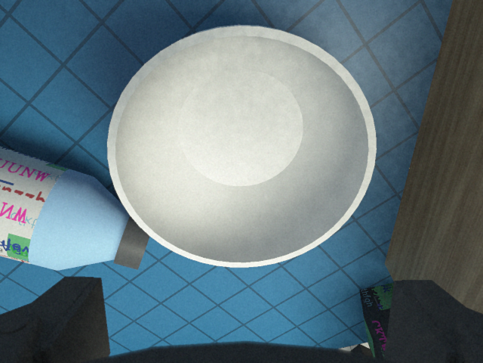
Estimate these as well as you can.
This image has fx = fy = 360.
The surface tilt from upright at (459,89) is 0°.
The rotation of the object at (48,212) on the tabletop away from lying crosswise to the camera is 23°.
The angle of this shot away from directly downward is 30°.
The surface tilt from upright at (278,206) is 35°.
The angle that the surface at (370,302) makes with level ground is 90°.
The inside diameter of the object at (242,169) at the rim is 10.4 cm.
